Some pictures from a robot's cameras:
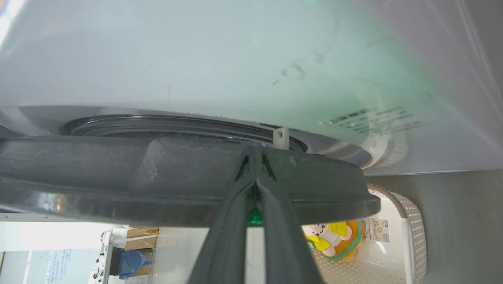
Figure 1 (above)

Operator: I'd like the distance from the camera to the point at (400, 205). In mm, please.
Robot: Somewhere near 345 millimetres.
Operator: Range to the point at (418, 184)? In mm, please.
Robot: Roughly 433 millimetres.
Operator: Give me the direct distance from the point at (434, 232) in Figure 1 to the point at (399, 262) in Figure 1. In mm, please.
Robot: The distance is about 109 millimetres.
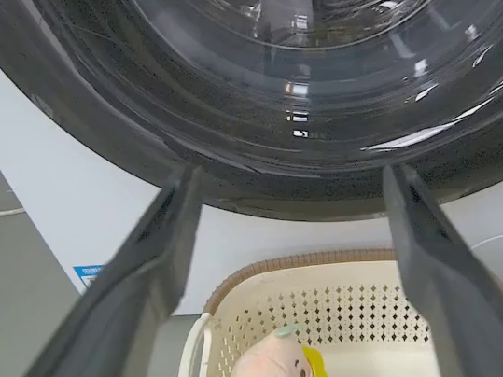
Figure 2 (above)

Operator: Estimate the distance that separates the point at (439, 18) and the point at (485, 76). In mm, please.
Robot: Looks like 63 millimetres.
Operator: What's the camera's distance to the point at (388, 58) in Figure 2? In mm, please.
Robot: Somewhere near 357 millimetres.
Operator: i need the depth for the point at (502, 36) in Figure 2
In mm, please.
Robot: 305 millimetres or so.
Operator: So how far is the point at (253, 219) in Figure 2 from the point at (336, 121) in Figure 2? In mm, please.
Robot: About 147 millimetres.
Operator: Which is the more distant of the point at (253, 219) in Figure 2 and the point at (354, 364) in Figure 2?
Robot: It would be the point at (354, 364) in Figure 2.
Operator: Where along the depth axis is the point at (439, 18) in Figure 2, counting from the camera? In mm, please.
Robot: Estimated at 336 millimetres.
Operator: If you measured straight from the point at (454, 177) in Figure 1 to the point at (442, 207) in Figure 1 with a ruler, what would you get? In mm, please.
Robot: 67 millimetres or so.
